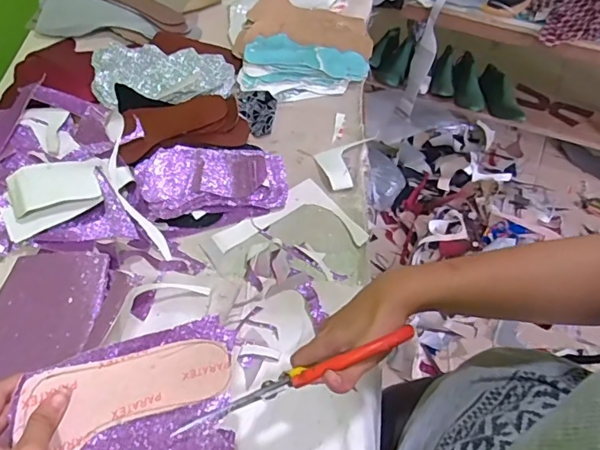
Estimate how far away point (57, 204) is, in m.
0.622
